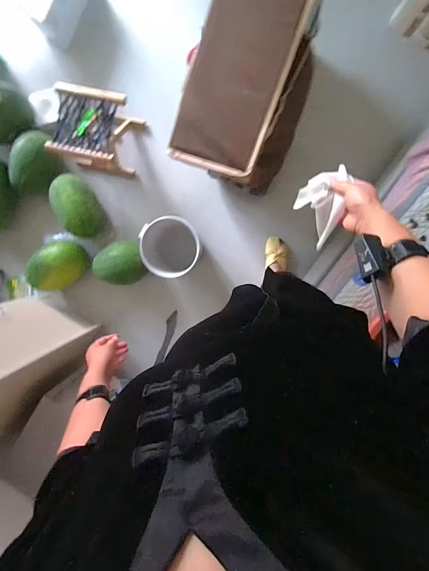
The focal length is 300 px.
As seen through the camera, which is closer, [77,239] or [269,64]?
[269,64]

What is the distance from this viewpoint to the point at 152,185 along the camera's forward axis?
4.736 feet

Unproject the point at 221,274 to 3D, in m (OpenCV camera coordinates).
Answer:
(0.033, -0.051, 1.425)

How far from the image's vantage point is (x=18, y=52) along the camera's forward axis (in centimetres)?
144.0

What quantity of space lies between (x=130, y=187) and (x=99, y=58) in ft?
1.968

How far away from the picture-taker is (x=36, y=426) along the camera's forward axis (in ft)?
3.845

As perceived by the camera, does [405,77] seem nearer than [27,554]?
No

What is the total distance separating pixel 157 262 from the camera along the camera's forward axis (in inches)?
50.50

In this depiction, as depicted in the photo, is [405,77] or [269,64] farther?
[405,77]

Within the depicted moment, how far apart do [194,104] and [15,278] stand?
132.8 cm

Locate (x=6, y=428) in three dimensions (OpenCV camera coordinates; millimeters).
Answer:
(-752, 515, 1093)

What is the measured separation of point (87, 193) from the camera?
132.8 cm

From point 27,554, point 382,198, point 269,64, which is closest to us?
point 27,554

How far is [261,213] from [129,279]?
659mm

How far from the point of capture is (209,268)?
4.586ft

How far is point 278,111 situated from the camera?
74.6 centimetres

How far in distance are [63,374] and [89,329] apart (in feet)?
0.811

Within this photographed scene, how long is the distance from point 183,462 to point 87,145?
1.303 meters

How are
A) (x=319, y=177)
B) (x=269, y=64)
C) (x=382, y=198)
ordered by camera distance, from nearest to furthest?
1. (x=319, y=177)
2. (x=269, y=64)
3. (x=382, y=198)

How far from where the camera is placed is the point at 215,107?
0.738m

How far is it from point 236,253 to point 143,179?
0.559 metres

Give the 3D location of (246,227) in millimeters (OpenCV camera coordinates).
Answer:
(145, -265, 1396)

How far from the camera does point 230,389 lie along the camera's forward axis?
9.29 inches
